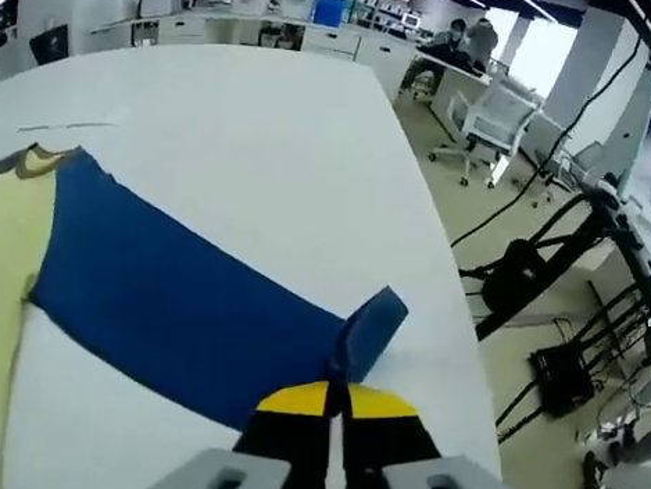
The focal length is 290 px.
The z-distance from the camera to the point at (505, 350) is 1055 mm.
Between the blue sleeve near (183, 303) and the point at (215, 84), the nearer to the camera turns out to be the blue sleeve near (183, 303).
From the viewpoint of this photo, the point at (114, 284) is 177 mm away.
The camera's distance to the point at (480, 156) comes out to 2069 mm.
